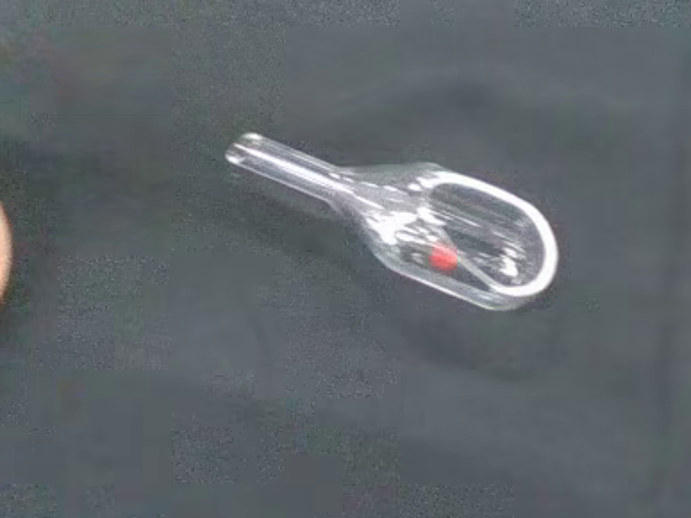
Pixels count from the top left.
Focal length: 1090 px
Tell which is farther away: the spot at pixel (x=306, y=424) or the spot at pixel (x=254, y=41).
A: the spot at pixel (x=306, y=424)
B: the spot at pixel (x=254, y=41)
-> B: the spot at pixel (x=254, y=41)
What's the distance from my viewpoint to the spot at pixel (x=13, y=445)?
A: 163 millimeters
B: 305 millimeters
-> B: 305 millimeters
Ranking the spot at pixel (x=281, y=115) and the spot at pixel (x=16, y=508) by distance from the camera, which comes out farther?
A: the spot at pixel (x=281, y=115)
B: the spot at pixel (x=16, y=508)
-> A: the spot at pixel (x=281, y=115)
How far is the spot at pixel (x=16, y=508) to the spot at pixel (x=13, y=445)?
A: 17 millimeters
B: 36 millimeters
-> A: 17 millimeters
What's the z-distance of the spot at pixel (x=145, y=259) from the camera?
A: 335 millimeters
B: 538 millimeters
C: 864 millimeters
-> A: 335 millimeters
